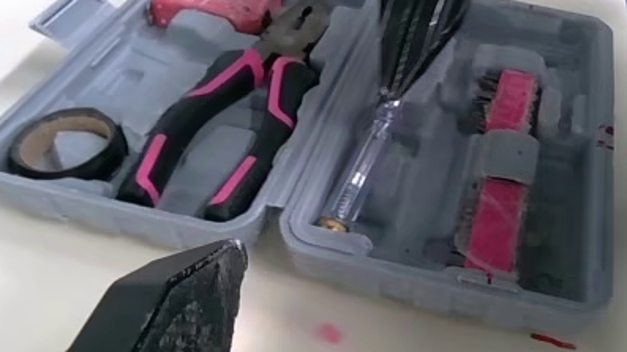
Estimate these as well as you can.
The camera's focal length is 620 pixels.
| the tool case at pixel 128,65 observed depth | 29.6 cm |
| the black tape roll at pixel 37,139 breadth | 4.5 cm |
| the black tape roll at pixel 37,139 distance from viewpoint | 25.0 cm |
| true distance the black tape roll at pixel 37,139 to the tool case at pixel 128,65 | 6.3 cm |
